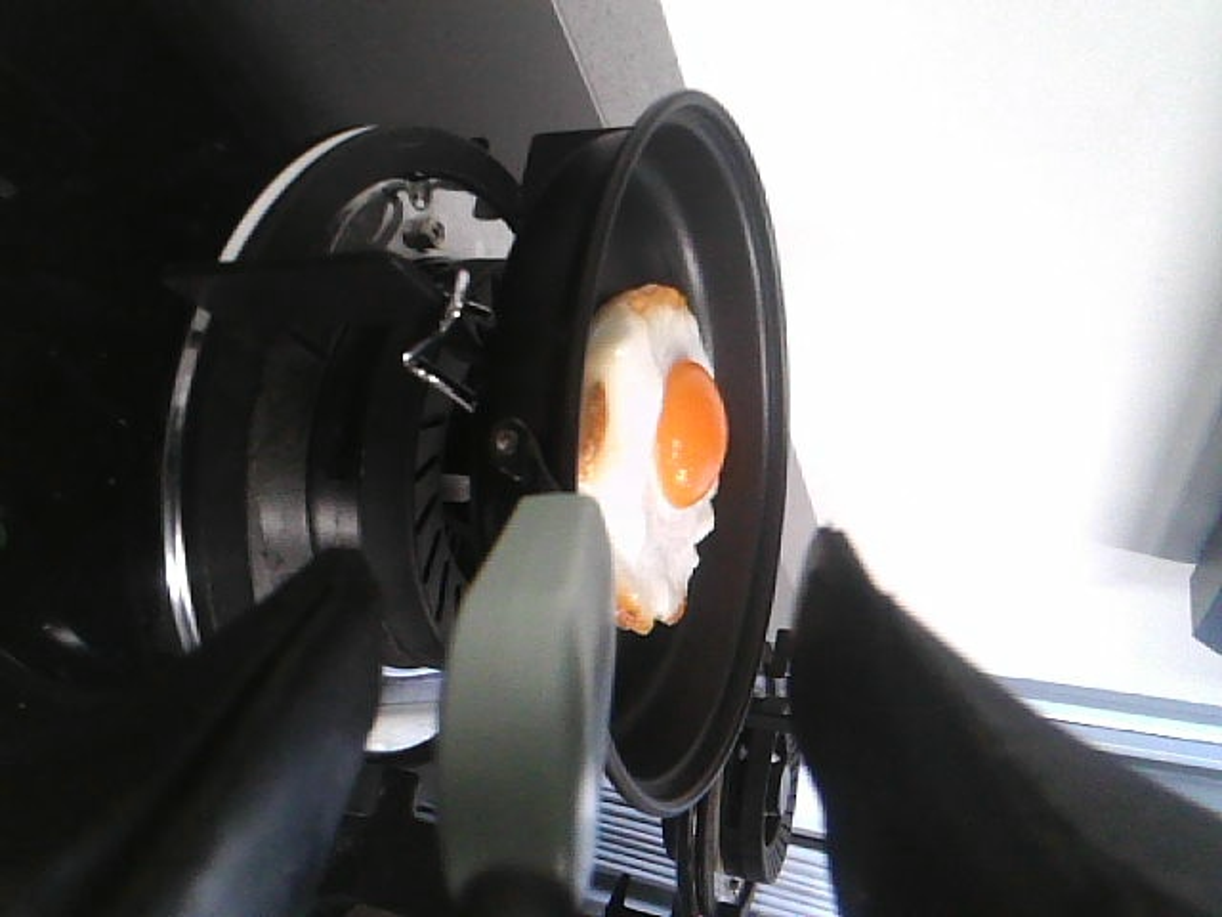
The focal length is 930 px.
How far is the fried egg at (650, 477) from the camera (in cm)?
24.4
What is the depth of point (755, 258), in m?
0.279
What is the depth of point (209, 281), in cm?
16.6
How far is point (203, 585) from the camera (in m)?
0.187
